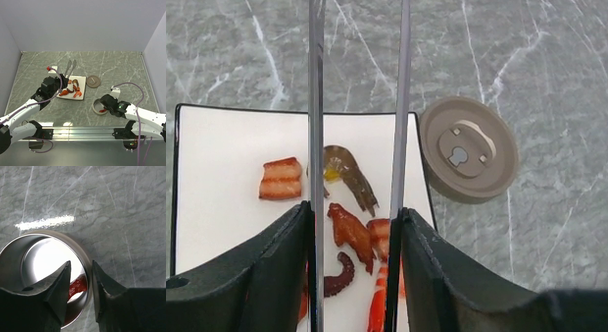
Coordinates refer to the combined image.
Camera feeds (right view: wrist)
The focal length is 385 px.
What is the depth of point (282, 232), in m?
0.112
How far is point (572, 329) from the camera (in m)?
0.032
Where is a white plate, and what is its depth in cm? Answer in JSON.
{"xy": [215, 157], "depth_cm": 30.5}
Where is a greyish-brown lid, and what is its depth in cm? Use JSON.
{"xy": [468, 150], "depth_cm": 39.1}
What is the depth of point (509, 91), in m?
0.469
